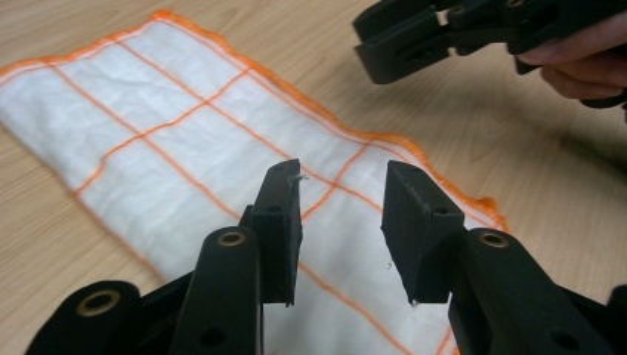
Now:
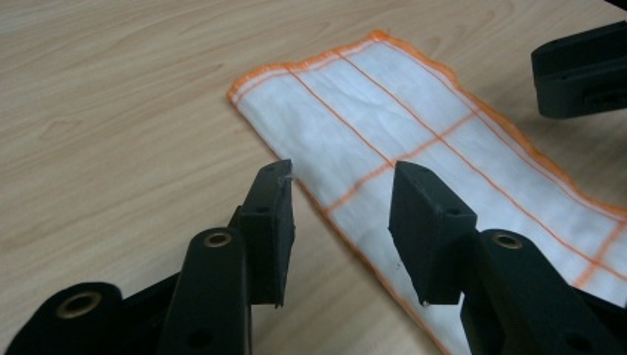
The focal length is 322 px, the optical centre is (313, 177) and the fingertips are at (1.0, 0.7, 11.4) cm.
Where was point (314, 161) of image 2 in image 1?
[59, 148]
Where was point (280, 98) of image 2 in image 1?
[27, 92]
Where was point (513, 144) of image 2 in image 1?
[282, 94]
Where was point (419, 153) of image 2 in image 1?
[182, 120]
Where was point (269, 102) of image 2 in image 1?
[16, 98]
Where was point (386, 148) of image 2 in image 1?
[140, 121]
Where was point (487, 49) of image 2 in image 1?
[282, 12]
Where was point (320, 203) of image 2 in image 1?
[70, 187]
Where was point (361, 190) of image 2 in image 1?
[106, 165]
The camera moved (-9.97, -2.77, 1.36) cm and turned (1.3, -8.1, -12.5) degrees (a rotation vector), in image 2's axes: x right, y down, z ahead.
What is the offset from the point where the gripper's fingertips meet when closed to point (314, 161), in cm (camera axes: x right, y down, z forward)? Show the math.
Same point in image 1: (59, 148)
Lens distortion: small
With the camera's turn undone = (59, 148) rotated by (-1.3, 8.1, 12.5) degrees = (136, 113)
Shift in x = 136 - 314 = -178 px
Pixels from centre = 136 - 313 = -177 px
Depth = (focal length * move right - pixels from centre * move ahead) / shift = (322 * (-9.97) - (-177) * 1.36) / (-178) = (-3210.34 - (-240.72)) / (-178) = -2969.62 / (-178) = 16.7 cm
Right of the camera = (x - centre x) * depth / focal length = (314 - 313) * 16.7 / 322 = 0.1 cm
Down from the camera = (y - centre y) * depth / focal length = (161 - 177) * 16.7 / 322 = -0.8 cm
Offset = (right, down, depth) - fingertips = (0.1, -0.8, 16.7) - (1.0, 0.7, 11.4) = (-0.9, -1.5, 5.3) cm
If I closed now, would that point be between the fingertips? no
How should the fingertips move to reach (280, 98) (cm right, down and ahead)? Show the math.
Same point in image 1: (27, 92)
Lens distortion: small
With the camera's turn undone = (27, 92) rotated by (-1.3, 8.1, 12.5) degrees = (122, 59)
Shift in x = 122 - 280 = -158 px
Pixels from centre = 122 - 313 = -191 px
Depth = (focal length * move right - pixels from centre * move ahead) / shift = (322 * (-9.97) - (-191) * 1.36) / (-158) = (-3210.34 - (-259.76)) / (-158) = -2950.58 / (-158) = 18.7 cm
Right of the camera = (x - centre x) * depth / focal length = (280 - 313) * 18.7 / 322 = -1.9 cm
Down from the camera = (y - centre y) * depth / focal length = (98 - 177) * 18.7 / 322 = -4.6 cm
Offset = (right, down, depth) - fingertips = (-1.9, -4.6, 18.7) - (1.0, 0.7, 11.4) = (-2.9, -5.3, 7.3) cm
If I closed now, would that point be between the fingertips? no
